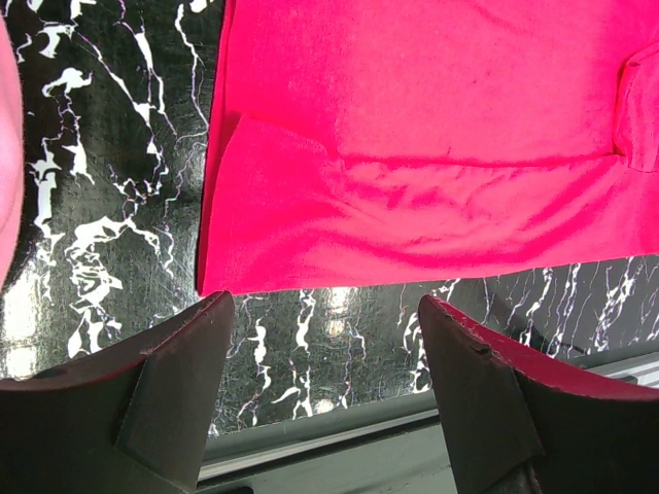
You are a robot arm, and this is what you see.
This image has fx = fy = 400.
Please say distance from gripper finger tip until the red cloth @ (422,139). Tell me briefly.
approx 20.4 centimetres
